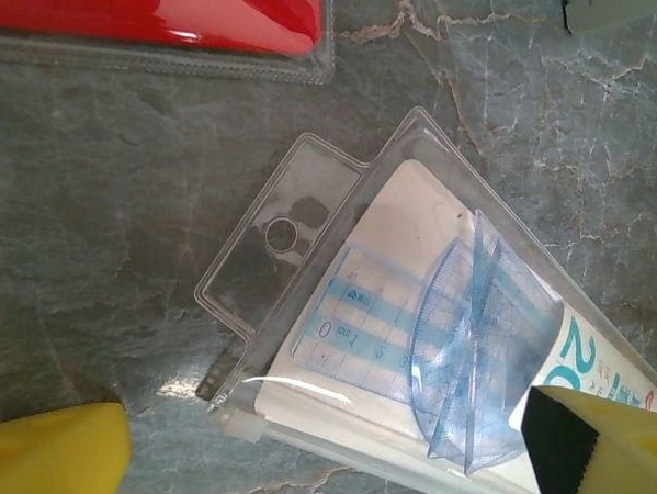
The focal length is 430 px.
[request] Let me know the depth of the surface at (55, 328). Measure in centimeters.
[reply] 8.2
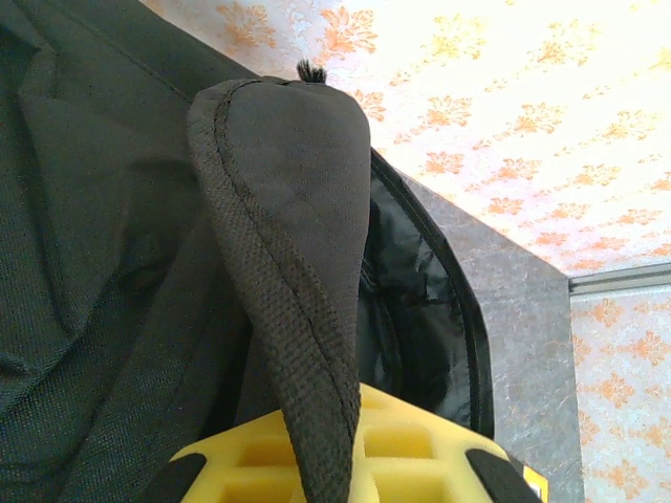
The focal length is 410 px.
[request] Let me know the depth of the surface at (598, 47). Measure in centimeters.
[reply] 35.0
